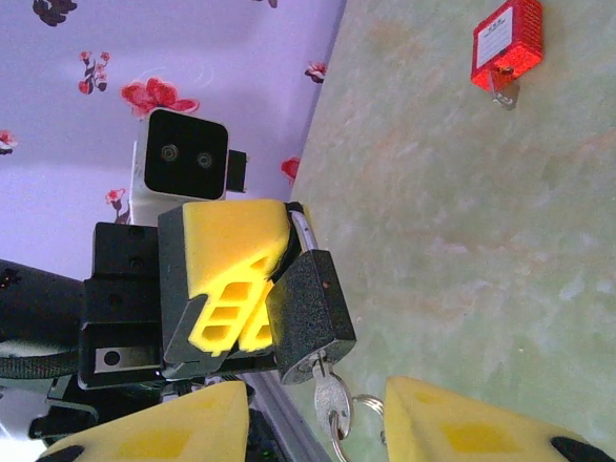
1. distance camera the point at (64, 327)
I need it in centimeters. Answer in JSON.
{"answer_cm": 21.8}
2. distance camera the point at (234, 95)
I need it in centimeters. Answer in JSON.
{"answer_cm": 68.6}
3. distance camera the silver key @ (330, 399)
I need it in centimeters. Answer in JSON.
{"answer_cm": 10.5}
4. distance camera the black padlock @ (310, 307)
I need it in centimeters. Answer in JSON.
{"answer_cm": 11.1}
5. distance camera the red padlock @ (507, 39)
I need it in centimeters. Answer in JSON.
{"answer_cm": 24.8}
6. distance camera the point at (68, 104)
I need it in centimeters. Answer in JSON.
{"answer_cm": 60.4}
